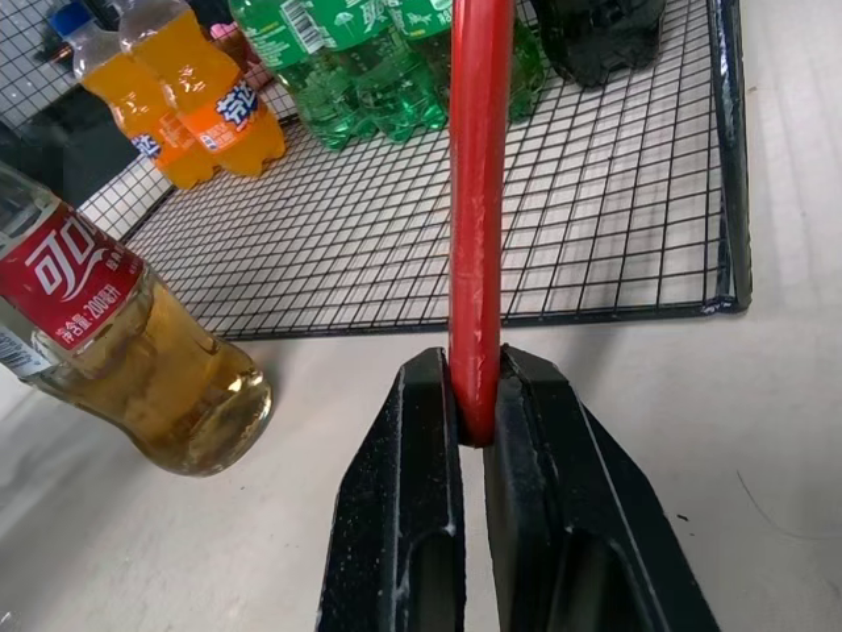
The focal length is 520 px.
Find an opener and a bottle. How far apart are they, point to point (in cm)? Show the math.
Opener: pixel (480, 198), depth ≈ 7.7 cm
Bottle: pixel (133, 357), depth ≈ 18.1 cm
Difference across the image ≈ 11.4 cm
Depth difference = 18.1 − 7.7 = 10.4 cm
Distance = √(difference across the image² + depth difference²) = √(11.4² + 10.4²) = 15.4 cm
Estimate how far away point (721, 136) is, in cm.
12.9
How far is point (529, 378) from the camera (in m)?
0.081
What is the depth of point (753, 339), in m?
0.146
